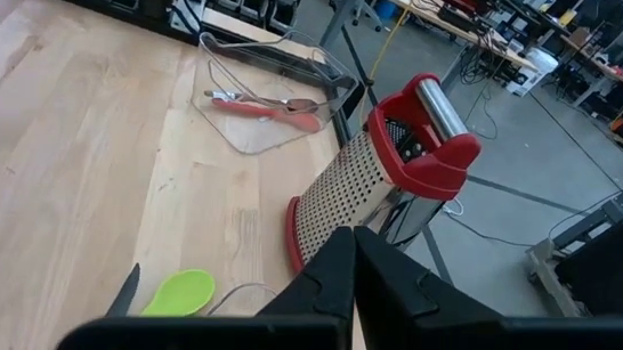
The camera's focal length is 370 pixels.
Between point x=321, y=277 and point x=188, y=170, which is at greater depth?
A: point x=321, y=277
B: point x=188, y=170
B
Between point x=458, y=246 and point x=224, y=38, which is at greater depth?
A: point x=458, y=246
B: point x=224, y=38
A
Between point x=228, y=127 and point x=507, y=26, which is at greater depth?
A: point x=228, y=127
B: point x=507, y=26
B
